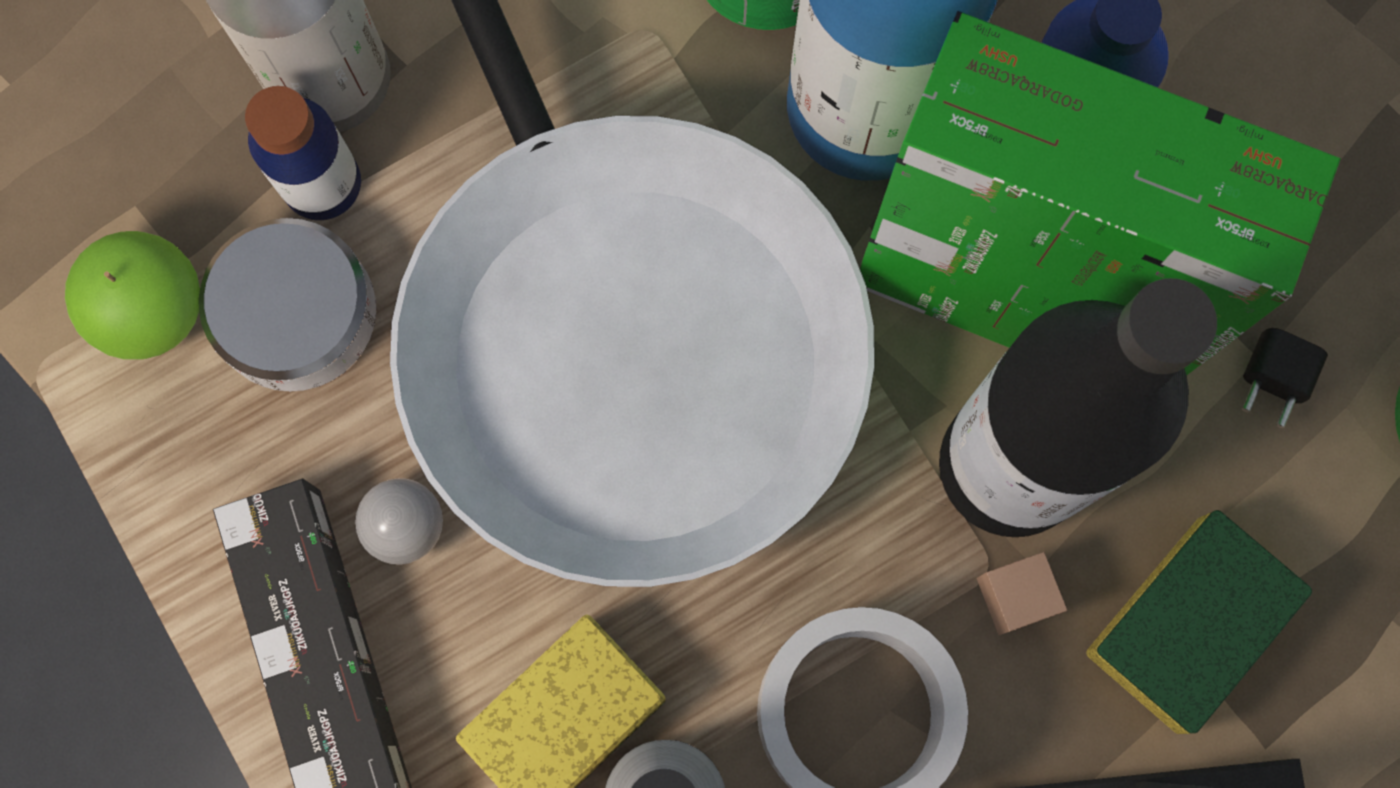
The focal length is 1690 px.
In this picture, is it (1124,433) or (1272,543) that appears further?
(1272,543)

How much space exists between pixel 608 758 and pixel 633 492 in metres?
0.13

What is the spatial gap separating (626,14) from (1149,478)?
0.37 metres

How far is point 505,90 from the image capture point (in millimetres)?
861

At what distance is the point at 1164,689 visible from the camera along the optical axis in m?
0.82

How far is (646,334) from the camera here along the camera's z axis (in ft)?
2.89

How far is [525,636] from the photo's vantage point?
2.801 ft

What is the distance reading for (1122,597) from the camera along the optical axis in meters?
0.86

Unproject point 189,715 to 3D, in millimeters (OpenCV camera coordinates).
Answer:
(-494, 311, 1636)

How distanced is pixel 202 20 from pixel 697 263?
30.4cm

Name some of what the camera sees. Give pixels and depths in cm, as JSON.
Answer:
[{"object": "can", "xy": [287, 304], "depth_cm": 85.3}]

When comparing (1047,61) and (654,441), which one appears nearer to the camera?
(1047,61)

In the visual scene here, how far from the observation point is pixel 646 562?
2.737ft

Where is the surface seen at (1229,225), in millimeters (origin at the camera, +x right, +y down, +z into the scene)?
(211, -67, 673)

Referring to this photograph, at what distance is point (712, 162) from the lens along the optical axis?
0.87 metres

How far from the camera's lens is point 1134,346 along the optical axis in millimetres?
580

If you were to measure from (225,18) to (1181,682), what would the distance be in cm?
55.1

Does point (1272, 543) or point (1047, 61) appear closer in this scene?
point (1047, 61)
